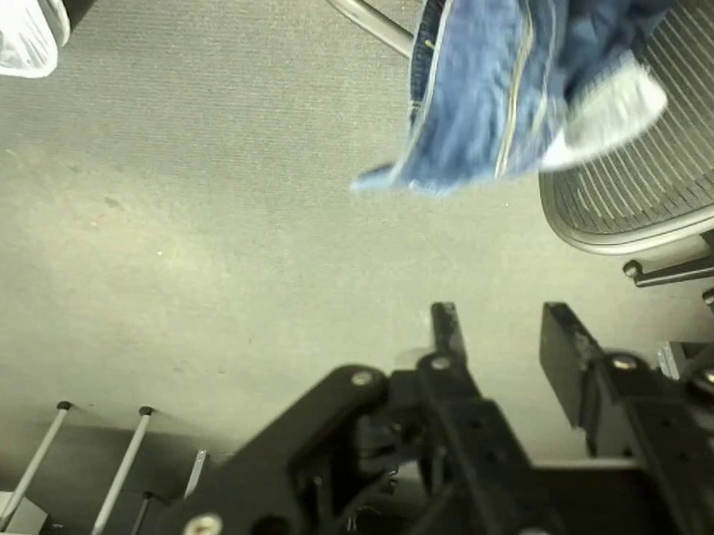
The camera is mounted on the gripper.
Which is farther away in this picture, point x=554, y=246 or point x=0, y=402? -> point x=0, y=402
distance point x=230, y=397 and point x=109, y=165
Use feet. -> approximately 5.2ft
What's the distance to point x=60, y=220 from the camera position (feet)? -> approximately 7.1ft
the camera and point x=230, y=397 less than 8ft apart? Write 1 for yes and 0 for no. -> 0
